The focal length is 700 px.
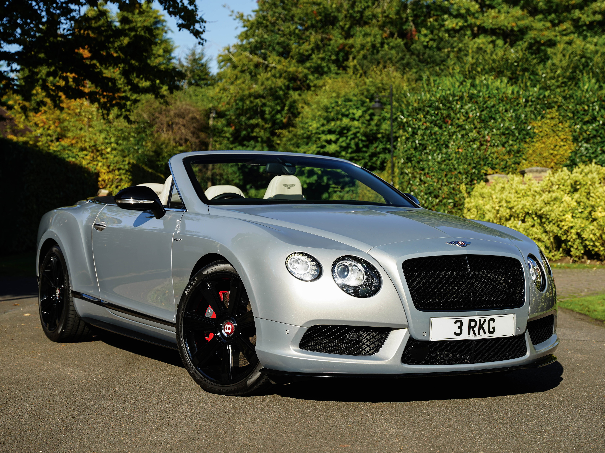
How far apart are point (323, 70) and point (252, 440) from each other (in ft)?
127

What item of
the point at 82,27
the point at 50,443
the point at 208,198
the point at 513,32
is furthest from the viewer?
the point at 513,32

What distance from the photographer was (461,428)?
11.8ft

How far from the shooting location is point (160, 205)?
488cm

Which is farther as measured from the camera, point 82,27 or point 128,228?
point 82,27

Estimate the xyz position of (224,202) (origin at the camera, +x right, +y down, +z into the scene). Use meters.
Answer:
(-0.52, -0.16, 4.76)

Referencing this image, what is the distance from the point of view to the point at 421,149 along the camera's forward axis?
59.6 ft

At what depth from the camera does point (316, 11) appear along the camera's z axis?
40497mm

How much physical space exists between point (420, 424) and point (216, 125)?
40.8 m

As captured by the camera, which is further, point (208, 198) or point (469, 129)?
point (469, 129)

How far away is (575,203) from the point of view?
13339 mm

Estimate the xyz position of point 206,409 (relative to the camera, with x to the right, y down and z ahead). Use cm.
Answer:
(-53, 102, 392)

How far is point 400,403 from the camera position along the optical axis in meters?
4.06

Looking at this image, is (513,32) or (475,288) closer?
(475,288)

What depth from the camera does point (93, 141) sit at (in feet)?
94.9

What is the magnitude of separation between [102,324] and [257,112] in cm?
3670

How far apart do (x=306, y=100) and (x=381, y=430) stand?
3625 centimetres

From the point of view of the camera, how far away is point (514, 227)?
13.7m

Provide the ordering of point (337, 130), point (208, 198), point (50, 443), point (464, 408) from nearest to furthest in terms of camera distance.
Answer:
point (50, 443), point (464, 408), point (208, 198), point (337, 130)

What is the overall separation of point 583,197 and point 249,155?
32.4ft

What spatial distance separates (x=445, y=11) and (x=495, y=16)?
5.52 metres

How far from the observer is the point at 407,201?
5.59 meters

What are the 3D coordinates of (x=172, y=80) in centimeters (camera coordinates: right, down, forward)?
(-312, -350, 1687)
